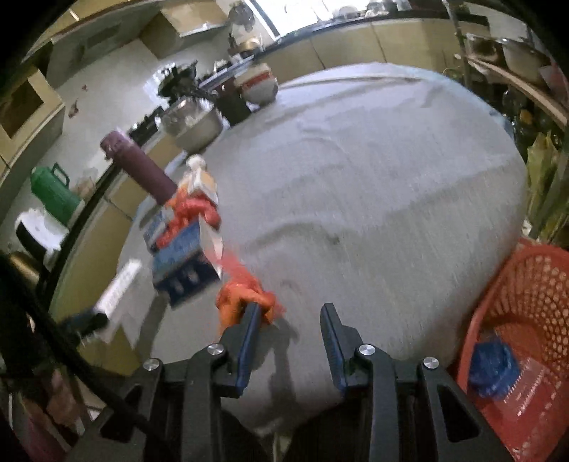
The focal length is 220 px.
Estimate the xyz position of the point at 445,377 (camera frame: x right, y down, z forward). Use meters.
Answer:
(0.058, 0.046, 0.054)

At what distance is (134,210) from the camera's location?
2.083ft

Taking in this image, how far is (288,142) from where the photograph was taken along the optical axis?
1.051ft

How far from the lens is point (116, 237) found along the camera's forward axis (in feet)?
1.90

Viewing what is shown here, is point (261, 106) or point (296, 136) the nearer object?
point (296, 136)

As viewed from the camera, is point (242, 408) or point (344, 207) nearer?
point (242, 408)

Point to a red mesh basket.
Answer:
[516, 302]

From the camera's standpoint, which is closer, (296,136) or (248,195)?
(248,195)

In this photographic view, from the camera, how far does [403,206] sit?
164mm

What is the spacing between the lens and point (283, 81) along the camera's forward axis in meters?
1.25

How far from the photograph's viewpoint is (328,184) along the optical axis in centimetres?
22.3

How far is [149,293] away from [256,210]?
0.688 ft

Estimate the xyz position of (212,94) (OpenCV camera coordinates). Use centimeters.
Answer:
(-21.6, -45.1, 48.4)

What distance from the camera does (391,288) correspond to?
13.8cm

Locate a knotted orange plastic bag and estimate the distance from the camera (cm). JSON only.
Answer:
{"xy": [242, 295], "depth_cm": 13.3}

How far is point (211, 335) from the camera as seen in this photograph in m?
0.19

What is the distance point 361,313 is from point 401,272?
0.134ft

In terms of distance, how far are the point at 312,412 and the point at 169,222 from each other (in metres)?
0.29

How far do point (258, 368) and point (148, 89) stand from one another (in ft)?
12.01
